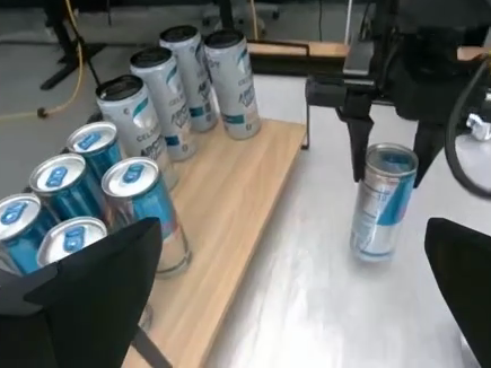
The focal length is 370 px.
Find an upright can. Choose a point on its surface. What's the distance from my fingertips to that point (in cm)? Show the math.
Where the fingertips would meet: pixel (291, 232), depth ≈ 11.0 cm
Upright can: pixel (383, 201), depth ≈ 36.3 cm
Forward = object depth − fingertip depth = 36.3 − 11.0 = 25.3 cm
Right of the fingertips ≈ 11.5 cm
Down from the fingertips ≈ 1.3 cm
Straight-line distance = √(forward² + right² + down²) = √(25.3² + 11.5² + 1.3²) = 27.8 cm
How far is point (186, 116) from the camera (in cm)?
50.7
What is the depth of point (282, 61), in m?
0.811
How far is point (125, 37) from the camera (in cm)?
324.6
